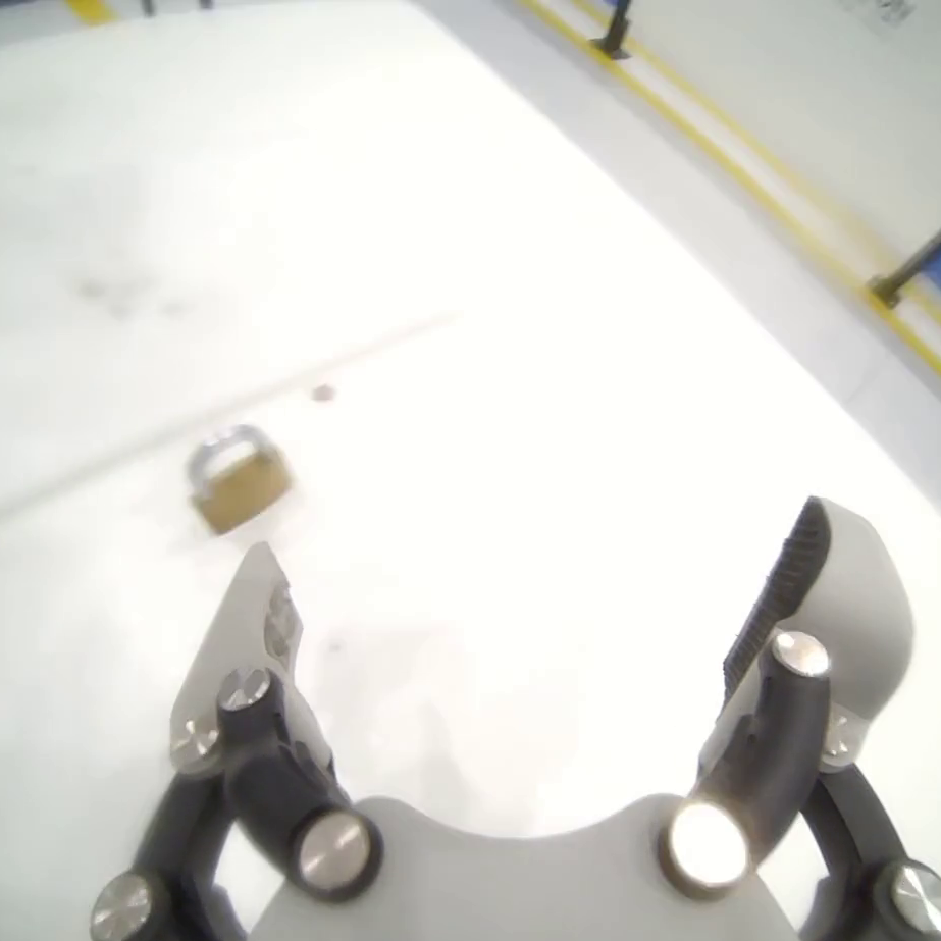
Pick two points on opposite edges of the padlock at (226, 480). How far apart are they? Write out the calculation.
Physical size ≈ 4.5 cm
Edges: (192, 501), (278, 449)
Size in pixels = √((278 − 192)² + (501 − 449)²) = 100 px
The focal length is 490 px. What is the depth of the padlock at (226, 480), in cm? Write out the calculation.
Depth = focal length × physical size / size in pixels = 490 × 4.5 / 100 = 22.1 cm
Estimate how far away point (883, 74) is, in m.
1.388
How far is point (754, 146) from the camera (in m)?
1.769
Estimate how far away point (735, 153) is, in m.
1.757
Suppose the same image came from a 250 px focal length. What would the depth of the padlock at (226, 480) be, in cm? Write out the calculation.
Depth = focal length × physical size / size in pixels = 250 × 4.5 / 100 = 11.2 cm
